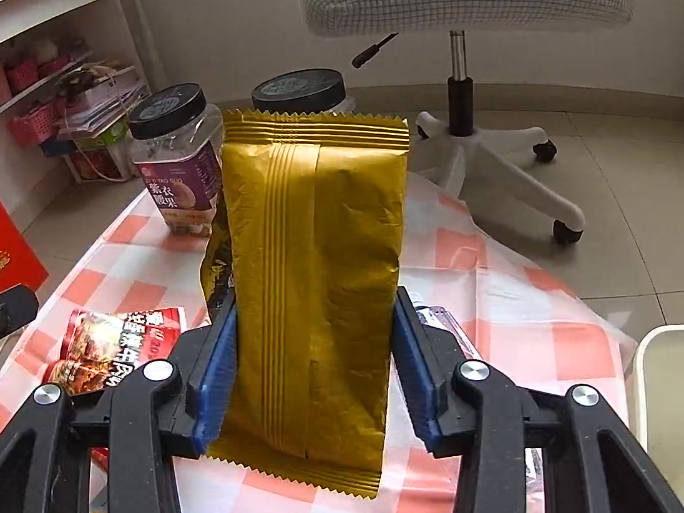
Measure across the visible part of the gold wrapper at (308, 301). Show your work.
Actual span: about 4.4 cm
Endpoints: (236, 296), (392, 308)
Span in the image = sqrt((392 - 236)^2 + (308 - 296)^2) = 156 px
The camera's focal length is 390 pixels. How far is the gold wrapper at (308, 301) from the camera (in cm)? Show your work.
Distance = focal length * actual span / span in the image = 390 * 4.4 / 156 = 11.0 cm
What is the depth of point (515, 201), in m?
0.776
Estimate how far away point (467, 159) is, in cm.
71.6
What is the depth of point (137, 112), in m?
0.395
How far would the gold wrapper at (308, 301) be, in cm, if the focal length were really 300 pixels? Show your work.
Distance = focal length * actual span / span in the image = 300 * 4.4 / 156 = 8.5 cm
